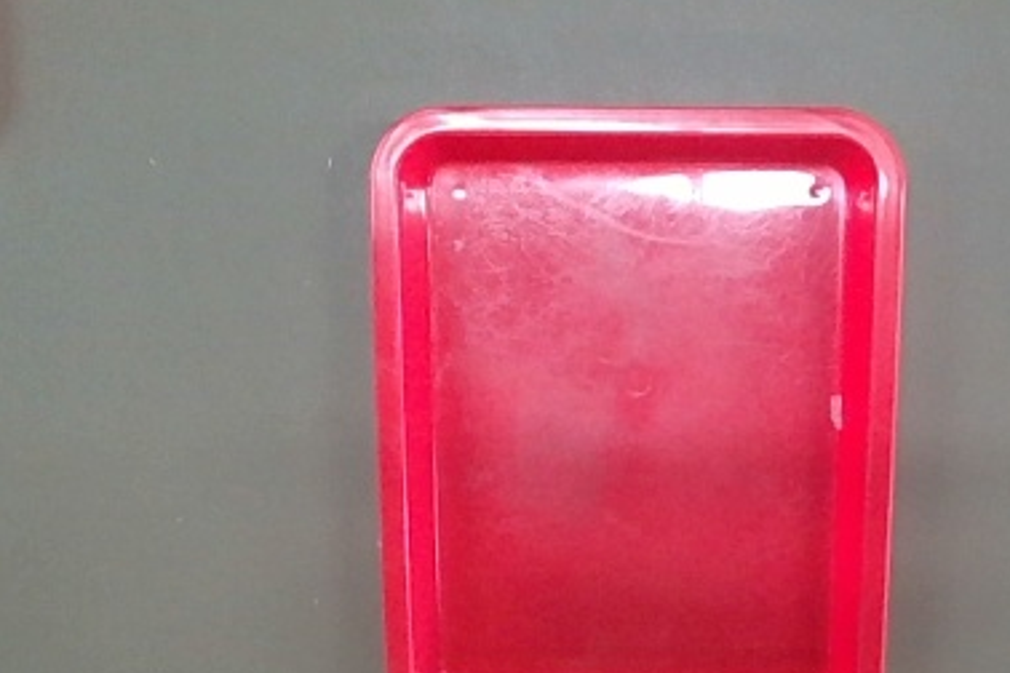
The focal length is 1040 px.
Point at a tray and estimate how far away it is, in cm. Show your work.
Position in the image: (642, 300)
Endpoints: (381, 425), (894, 429)
Size in the image = sqrt((894 - 381)^2 + (429 - 425)^2) = 513 px
Real size: about 26.4 cm
Distance = focal length * real size / size in the image = 1040 * 26.4 / 513 = 53.5 cm
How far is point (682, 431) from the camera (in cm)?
55.9
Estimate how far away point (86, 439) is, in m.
0.56
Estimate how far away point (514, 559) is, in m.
0.57
